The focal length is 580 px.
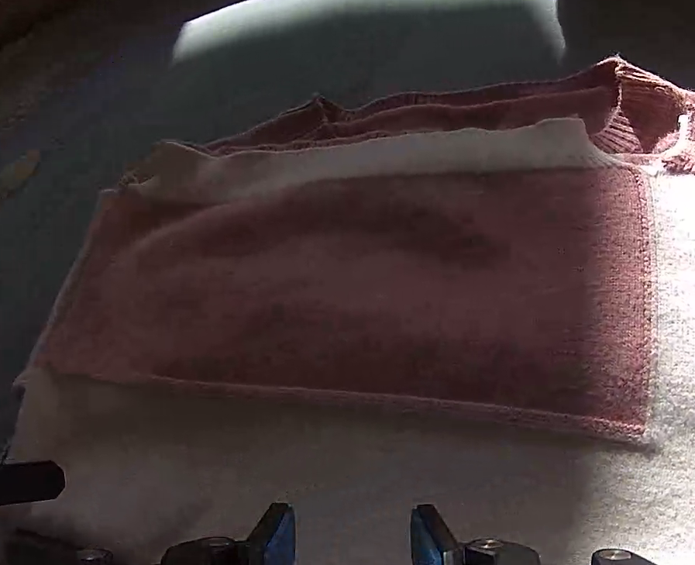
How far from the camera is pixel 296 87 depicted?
1.282 feet

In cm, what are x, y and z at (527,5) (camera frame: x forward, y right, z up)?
(36.4, 12.3, 20.1)

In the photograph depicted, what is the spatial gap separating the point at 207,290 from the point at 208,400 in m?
0.061

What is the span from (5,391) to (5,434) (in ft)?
0.110

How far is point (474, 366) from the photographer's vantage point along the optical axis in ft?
0.688

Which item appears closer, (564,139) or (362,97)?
(564,139)

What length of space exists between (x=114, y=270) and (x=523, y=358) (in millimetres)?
236

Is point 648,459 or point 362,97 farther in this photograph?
point 362,97

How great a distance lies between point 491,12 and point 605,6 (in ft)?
0.264

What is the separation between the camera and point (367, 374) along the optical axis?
0.738ft

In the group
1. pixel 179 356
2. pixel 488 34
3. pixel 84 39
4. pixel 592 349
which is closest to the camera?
pixel 592 349

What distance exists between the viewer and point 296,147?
0.338m

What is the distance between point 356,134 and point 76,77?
45.8cm

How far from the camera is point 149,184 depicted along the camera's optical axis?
35.2cm

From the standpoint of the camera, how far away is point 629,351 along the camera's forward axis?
0.190 m

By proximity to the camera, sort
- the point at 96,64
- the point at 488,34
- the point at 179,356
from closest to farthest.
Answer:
1. the point at 179,356
2. the point at 488,34
3. the point at 96,64

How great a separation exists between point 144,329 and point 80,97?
39.9cm

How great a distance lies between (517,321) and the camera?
21.3cm

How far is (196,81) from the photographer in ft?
1.501

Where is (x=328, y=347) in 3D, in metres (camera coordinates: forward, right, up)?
(0.238, -0.008, -0.027)

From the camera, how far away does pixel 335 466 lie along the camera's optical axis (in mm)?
213

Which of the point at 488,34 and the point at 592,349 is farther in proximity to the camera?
the point at 488,34

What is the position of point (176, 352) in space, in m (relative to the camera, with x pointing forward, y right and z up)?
(0.270, -0.083, -0.032)
